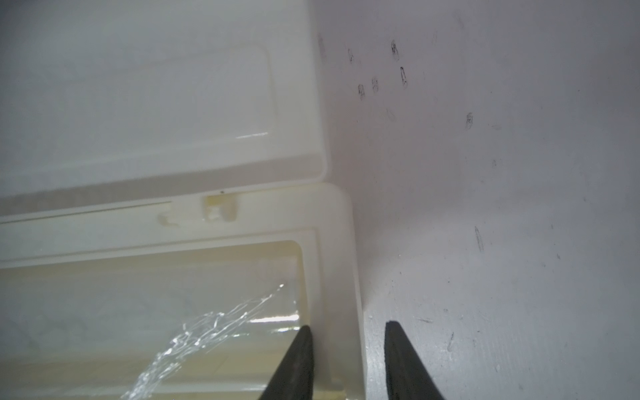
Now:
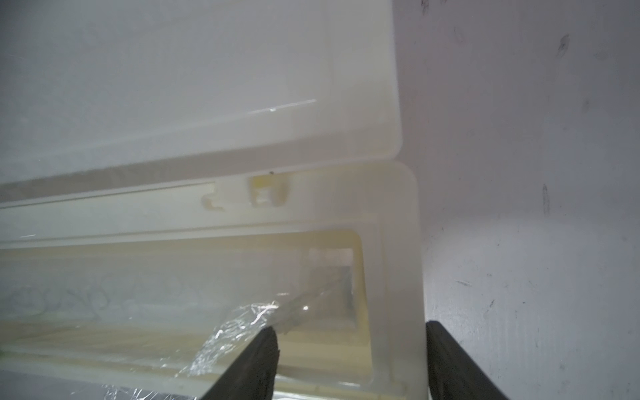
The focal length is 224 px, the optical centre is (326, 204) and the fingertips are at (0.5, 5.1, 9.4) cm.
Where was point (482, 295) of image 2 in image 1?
[443, 329]
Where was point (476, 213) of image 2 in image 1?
[422, 255]
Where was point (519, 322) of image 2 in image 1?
[477, 350]
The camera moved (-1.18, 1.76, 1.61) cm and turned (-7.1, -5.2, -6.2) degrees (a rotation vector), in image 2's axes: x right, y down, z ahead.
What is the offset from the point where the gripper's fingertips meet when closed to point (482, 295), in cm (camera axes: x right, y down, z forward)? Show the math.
Match in image 1: (443, 329)
Lens distortion: small
With the camera's turn undone = (443, 329) rotated by (7.1, 5.2, 6.2) degrees = (449, 312)
Shift in x = 449 - 482 = -33 px
Pixels from centre = 449 - 326 = 123 px
Depth = (focal length · move right - pixels from centre · move ahead) / shift = (224 · (-1.18) - 123 · 1.61) / (-33) = (-264.32 - 198.03) / (-33) = -462.35 / (-33) = 14.0 cm
Right of the camera ≈ 9.8 cm
Down from the camera ≈ 5.3 cm
Offset = (right, down, depth) - fingertips = (9.8, 5.3, 14.0) - (0.5, 5.1, 9.4) = (9.3, 0.2, 4.6) cm
Between the fingers? no
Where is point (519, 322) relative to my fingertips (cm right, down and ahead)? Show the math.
Match in image 1: (477, 350)
Lens distortion: small, but non-square pixels can throw off triangulation
Depth ≈ 14.2 cm
Right of the camera ≈ 12.2 cm
Down from the camera ≈ 7.0 cm
Offset = (right, down, depth) - fingertips = (12.2, 7.0, 14.2) - (0.5, 5.1, 9.4) = (11.7, 1.9, 4.8) cm
Between the fingers? no
